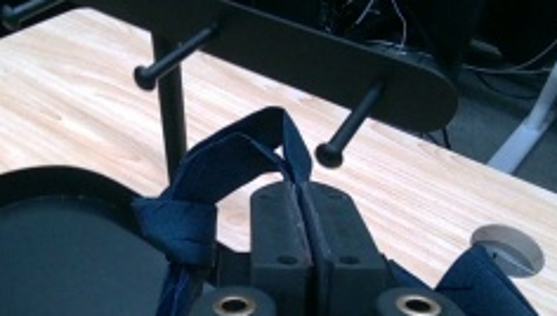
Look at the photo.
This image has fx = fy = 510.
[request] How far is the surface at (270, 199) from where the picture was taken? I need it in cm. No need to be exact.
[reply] 11 centimeters
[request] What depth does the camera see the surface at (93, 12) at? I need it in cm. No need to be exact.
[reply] 63 centimeters
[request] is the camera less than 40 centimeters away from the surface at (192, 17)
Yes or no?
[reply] Yes
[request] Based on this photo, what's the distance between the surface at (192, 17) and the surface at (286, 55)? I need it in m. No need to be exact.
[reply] 0.04 meters
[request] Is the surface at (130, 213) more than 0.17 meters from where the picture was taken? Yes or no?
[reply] Yes
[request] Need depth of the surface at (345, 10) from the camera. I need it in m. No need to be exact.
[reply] 1.81 meters
